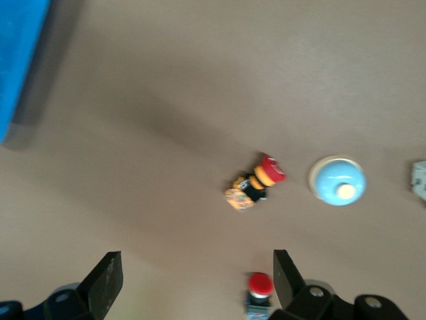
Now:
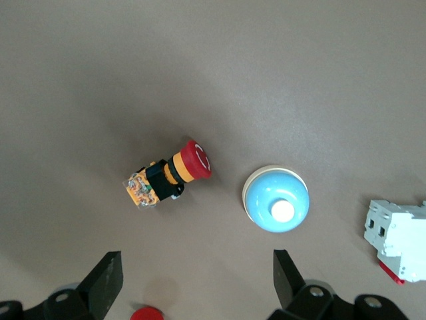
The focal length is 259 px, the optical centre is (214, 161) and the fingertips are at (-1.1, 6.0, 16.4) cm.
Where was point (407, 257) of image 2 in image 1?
out of view
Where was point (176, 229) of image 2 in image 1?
[266, 218]
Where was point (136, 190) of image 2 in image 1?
[234, 200]
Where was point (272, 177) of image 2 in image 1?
[332, 167]
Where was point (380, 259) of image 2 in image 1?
out of view
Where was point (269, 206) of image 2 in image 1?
[334, 189]
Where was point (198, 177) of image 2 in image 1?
[276, 181]
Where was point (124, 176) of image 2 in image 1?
[219, 190]
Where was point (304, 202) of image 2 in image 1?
[360, 179]
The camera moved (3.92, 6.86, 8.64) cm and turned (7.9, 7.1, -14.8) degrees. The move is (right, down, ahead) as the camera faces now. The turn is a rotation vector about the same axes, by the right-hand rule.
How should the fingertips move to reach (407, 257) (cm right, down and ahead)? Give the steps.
Same point in image 1: out of view, so can't triangulate
Estimated depth ≈ 23.5 cm
Right of the camera ≈ 17.8 cm
Down from the camera ≈ 8.9 cm
Offset = (right, down, depth) − fingertips = (17.8, 8.9, 23.5) − (-1.1, 6.0, 16.4) = (18.9, 2.9, 7.1) cm
If I closed now, would that point be between the fingertips? no
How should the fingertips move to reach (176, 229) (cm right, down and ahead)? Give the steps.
Same point in image 1: (266, 218)
Lens distortion: small
Without the rotation = (266, 218) rotated by (-7.9, -7.1, 14.8) degrees = (214, 263)
Shift in x = 214 − 176 = 38 px
Pixels from centre = 214 − 214 = 0 px
Depth = (focal length × move right − pixels from centre × move ahead) ÷ shift = (259 × 3.92 − 0 × 8.64) ÷ 38 = (1015.28 − 0) ÷ 38 = 1015.28 ÷ 38 = 26.7 cm
Right of the camera = (x − centre x) × depth ÷ focal length = (176 − 214) × 26.7 ÷ 259 = -3.9 cm
Down from the camera = (y − centre y) × depth ÷ focal length = (229 − 161) × 26.7 ÷ 259 = 7.0 cm
Offset = (right, down, depth) − fingertips = (-3.9, 7.0, 26.7) − (-1.1, 6.0, 16.4) = (-2.8, 1.0, 10.3) cm
If I closed now, would that point be between the fingertips? no
